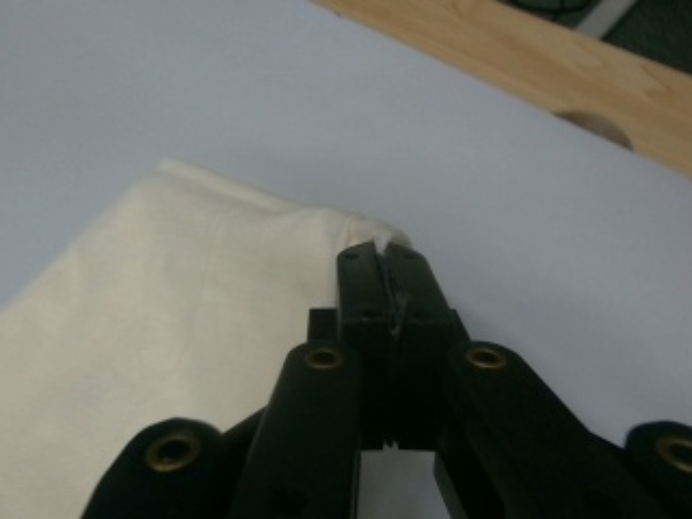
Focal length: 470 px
Q: how much deeper in the frame is the point at (x=299, y=35) than the point at (x=682, y=225)
(Unit: meters)
A: 0.061
Q: how much deeper in the frame is the point at (x=167, y=24) than the point at (x=301, y=386)
(Unit: meters)
A: 0.199
Q: how much deeper in the frame is the point at (x=154, y=254) than the point at (x=435, y=396)
(Unit: meters)
A: 0.108
Q: From the camera, how far is the point at (x=457, y=483)? (Unit: meters)
A: 0.072
